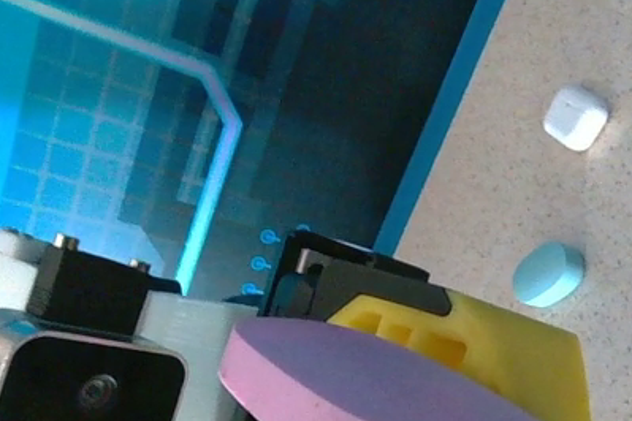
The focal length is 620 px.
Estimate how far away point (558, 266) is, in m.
0.463
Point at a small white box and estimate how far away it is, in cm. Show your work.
Location: (577, 116)
Edge pixels: (559, 142), (591, 93)
Span in pixels = √((591 − 559)² + (142 − 93)²) = 59 px
Actual span ≈ 4.4 cm
Distance = focal length × actual span / span in pixels = 620 × 4.4 / 59 = 46.2 cm
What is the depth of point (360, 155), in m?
0.750
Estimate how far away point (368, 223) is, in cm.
79.2
